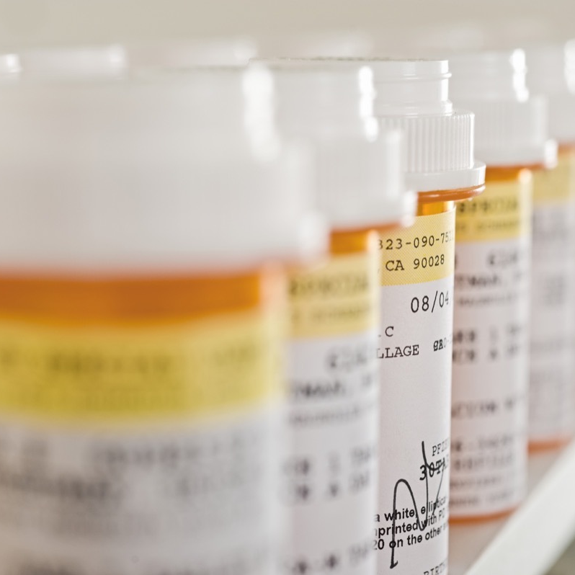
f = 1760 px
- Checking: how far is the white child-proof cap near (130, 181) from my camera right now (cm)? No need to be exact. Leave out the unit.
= 20
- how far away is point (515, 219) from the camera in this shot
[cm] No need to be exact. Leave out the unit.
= 32
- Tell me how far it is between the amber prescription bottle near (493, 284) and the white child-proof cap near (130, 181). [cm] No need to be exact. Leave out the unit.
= 13
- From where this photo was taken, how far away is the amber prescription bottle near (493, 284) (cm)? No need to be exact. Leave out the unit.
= 32
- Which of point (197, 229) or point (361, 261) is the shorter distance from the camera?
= point (197, 229)
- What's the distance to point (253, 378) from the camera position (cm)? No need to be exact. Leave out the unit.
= 21
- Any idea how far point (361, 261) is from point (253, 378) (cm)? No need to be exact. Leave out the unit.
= 4
